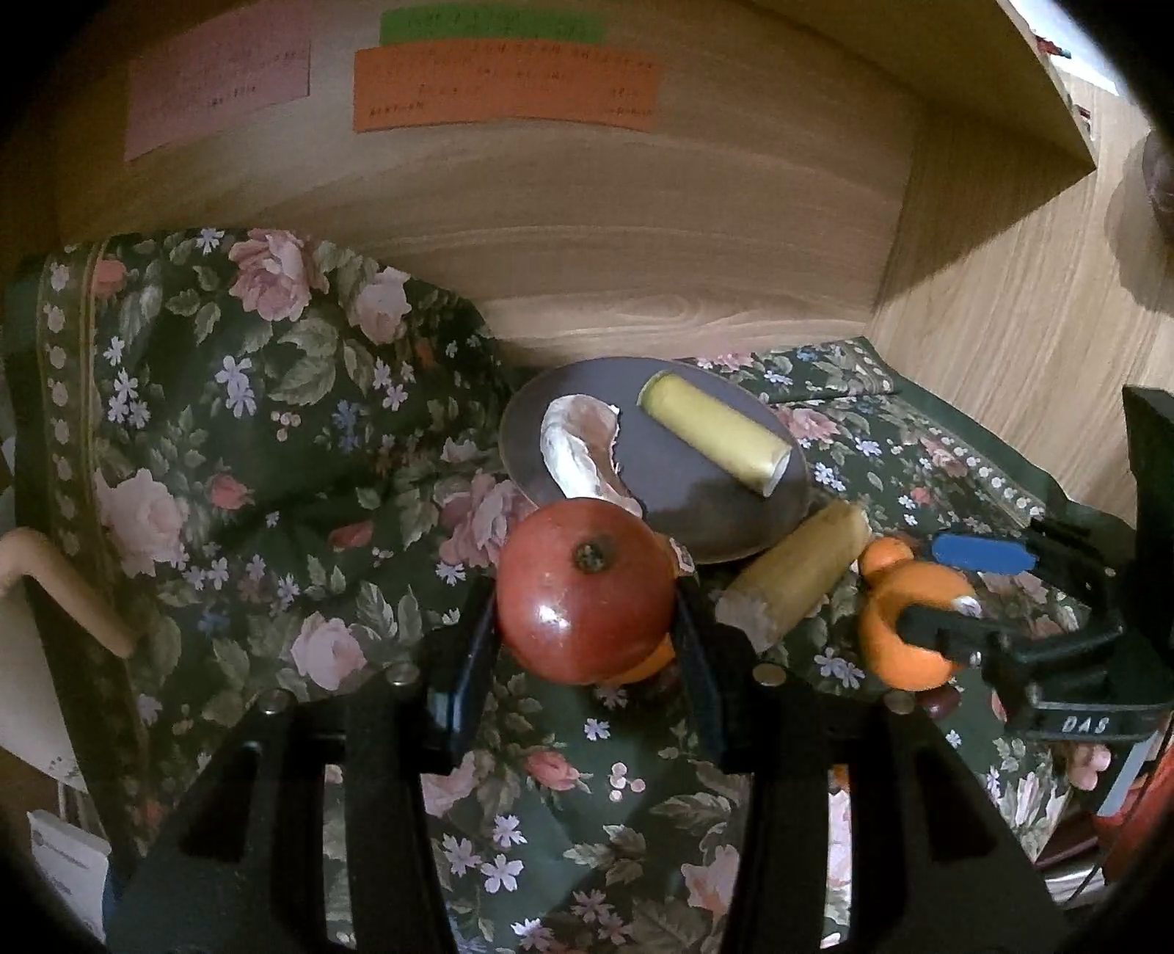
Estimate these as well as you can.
Query: Where is the red apple located with respect to the camera? Answer as x, y, z in centimeters, with axes x right, y up, z backward.
Result: (0.0, -2.2, -9.7)
